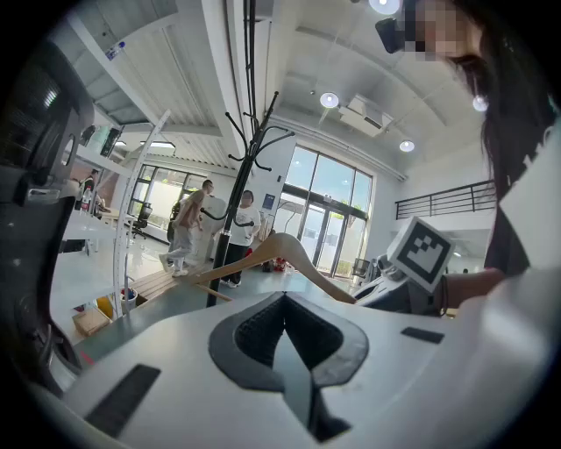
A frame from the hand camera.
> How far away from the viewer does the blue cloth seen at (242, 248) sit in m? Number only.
Blue cloth not visible
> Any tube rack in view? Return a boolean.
False
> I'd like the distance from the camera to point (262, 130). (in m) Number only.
0.63
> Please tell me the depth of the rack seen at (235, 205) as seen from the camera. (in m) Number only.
0.60
